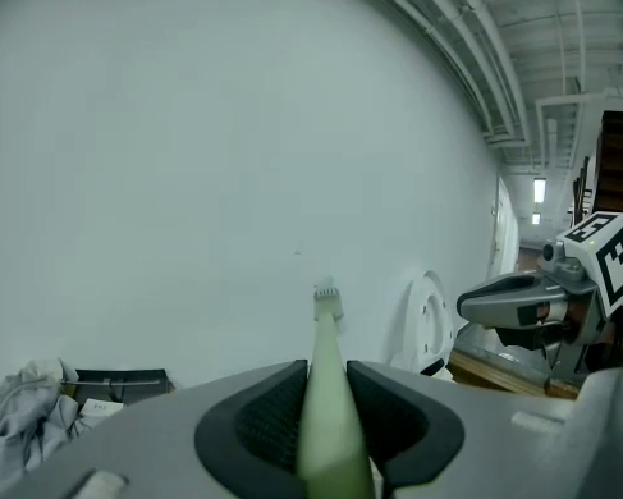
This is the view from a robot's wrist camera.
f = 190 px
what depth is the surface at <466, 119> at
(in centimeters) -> It's 120.3 centimeters away.
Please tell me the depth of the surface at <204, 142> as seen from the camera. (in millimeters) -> 402 millimeters, roughly.
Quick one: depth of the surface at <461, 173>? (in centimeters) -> About 111.8 centimeters.
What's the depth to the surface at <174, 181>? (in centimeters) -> Around 38.2 centimeters.
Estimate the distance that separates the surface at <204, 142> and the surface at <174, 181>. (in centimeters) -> Around 11.1 centimeters.
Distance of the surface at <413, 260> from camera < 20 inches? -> no
